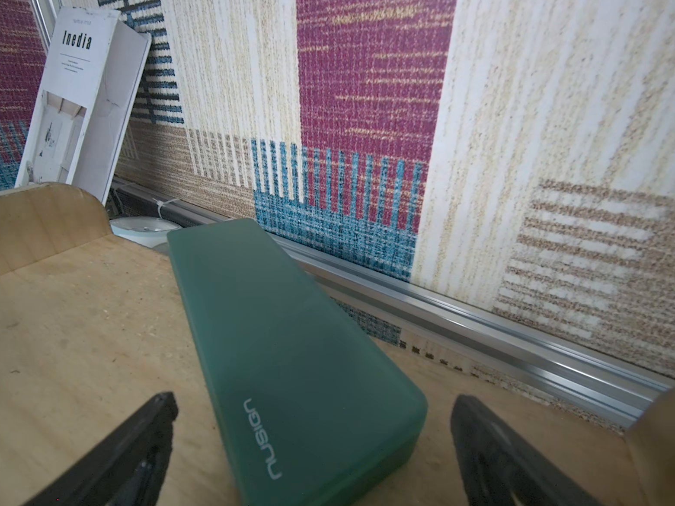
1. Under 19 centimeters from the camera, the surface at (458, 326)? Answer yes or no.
no
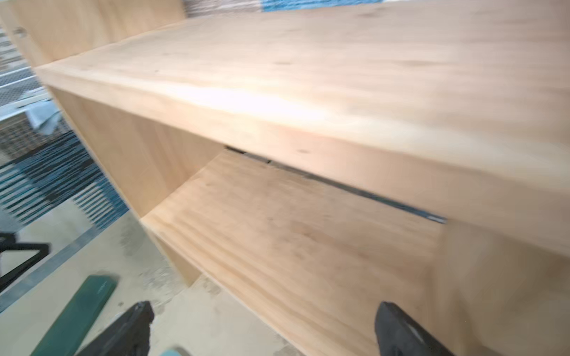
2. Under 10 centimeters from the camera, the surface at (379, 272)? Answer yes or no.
no
